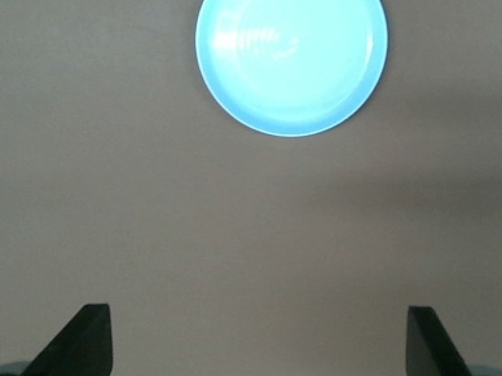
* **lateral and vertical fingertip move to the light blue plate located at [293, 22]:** Right 1.3 centimeters, up 15.3 centimeters.
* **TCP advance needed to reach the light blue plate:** 34.4 centimeters.
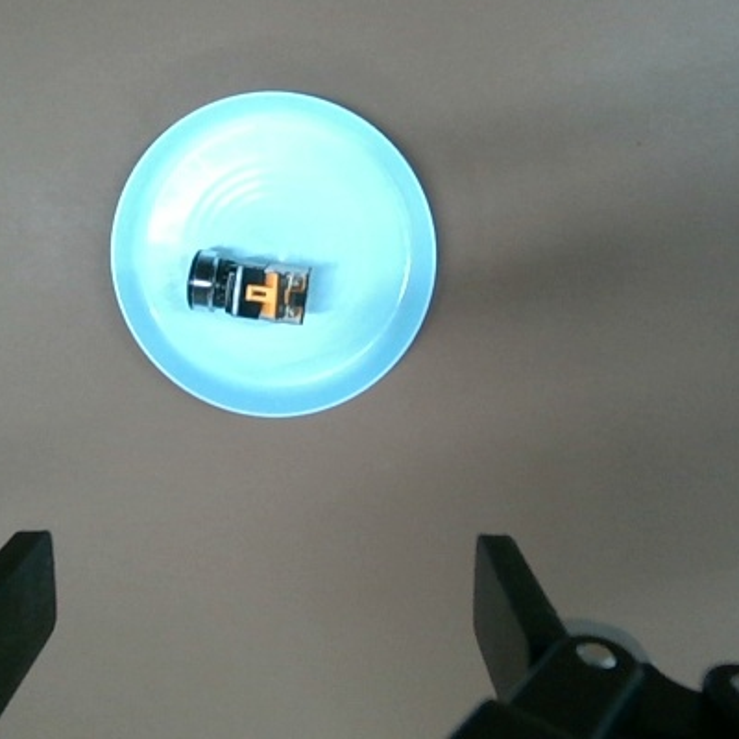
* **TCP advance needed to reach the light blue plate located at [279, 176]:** 25.5 centimeters.
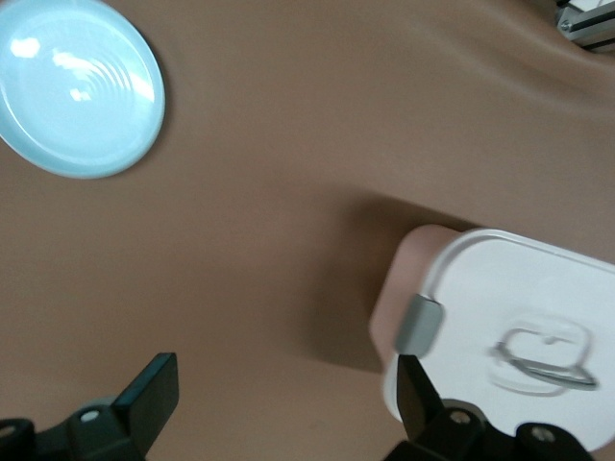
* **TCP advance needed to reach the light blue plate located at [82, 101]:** 26.0 centimeters.
